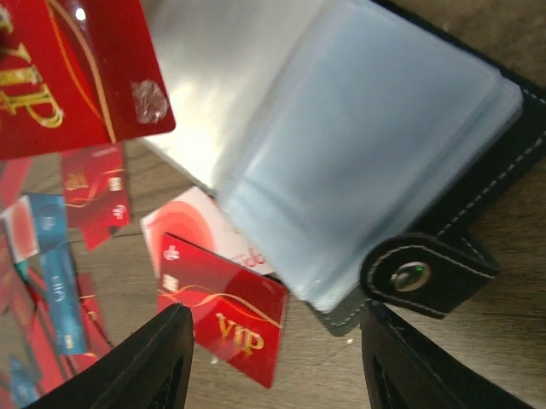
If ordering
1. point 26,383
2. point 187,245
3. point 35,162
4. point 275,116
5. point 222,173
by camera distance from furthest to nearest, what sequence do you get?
1. point 26,383
2. point 35,162
3. point 187,245
4. point 222,173
5. point 275,116

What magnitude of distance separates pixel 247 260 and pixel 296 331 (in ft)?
0.126

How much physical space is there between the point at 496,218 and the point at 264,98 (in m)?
0.091

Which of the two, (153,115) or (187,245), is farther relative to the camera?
(187,245)

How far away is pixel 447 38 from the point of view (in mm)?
104

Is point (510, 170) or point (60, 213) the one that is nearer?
point (510, 170)

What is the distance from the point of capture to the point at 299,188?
0.123 m

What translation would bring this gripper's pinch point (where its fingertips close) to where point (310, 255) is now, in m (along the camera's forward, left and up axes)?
(0.028, -0.013, 0.016)

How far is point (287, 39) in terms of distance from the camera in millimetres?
126

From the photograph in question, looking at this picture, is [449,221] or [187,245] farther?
[187,245]

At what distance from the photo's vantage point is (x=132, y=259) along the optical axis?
0.212 meters

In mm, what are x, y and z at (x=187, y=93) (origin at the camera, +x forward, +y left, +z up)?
(152, 38, 51)

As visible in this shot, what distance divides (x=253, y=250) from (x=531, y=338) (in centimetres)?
10.4

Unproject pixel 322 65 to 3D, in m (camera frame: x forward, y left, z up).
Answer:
(0.113, -0.017, 0.048)

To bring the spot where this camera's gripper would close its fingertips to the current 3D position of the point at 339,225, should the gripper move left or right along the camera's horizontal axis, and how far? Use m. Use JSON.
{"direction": "right", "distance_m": 0.022}

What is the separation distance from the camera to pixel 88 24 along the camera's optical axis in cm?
7.8

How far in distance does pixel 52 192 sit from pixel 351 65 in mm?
264

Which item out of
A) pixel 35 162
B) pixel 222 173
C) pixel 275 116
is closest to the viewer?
pixel 275 116

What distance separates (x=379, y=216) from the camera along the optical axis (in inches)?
4.27

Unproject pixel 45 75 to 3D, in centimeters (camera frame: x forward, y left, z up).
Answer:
(8.3, 5.7, 3.2)

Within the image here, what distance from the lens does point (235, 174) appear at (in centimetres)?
14.0

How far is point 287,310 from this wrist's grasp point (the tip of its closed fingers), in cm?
5.4

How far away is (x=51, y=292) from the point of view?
0.281 metres

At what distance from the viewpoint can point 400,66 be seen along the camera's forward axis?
99 millimetres

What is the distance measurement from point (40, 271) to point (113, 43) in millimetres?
287

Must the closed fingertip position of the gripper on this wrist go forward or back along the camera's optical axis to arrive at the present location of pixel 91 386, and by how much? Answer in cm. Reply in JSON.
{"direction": "back", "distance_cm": 4.1}
